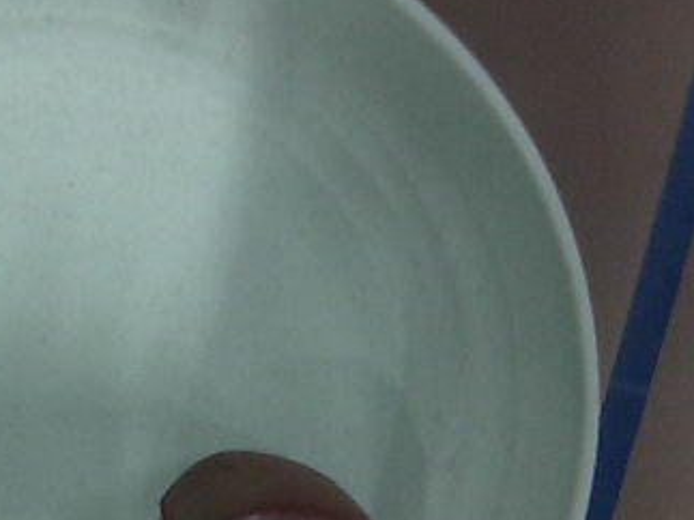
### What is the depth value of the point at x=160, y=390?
~19.4 centimetres

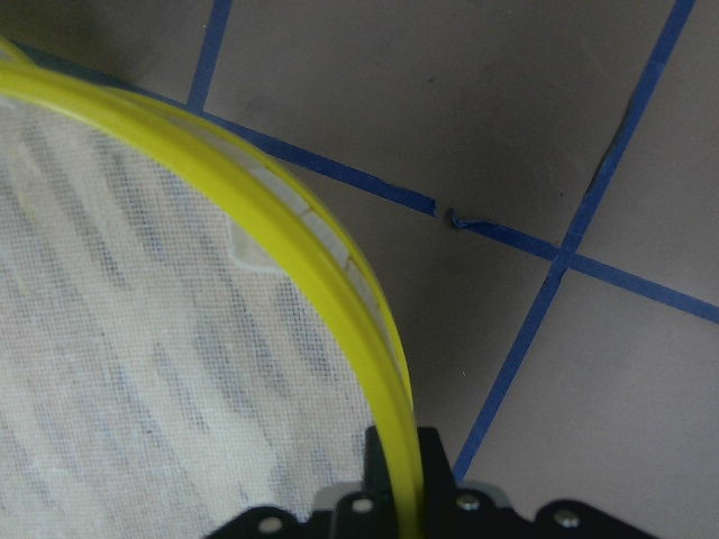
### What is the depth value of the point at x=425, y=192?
~30.9 centimetres

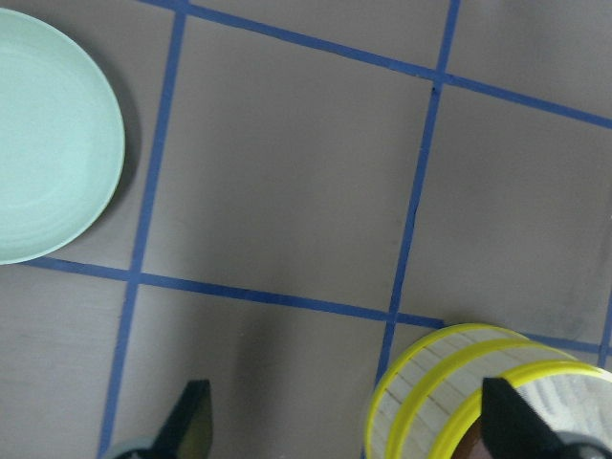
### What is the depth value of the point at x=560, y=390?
~37.2 centimetres

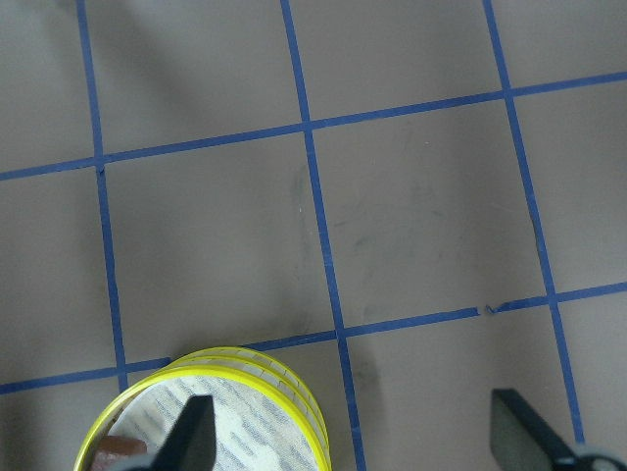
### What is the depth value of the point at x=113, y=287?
~50.8 centimetres

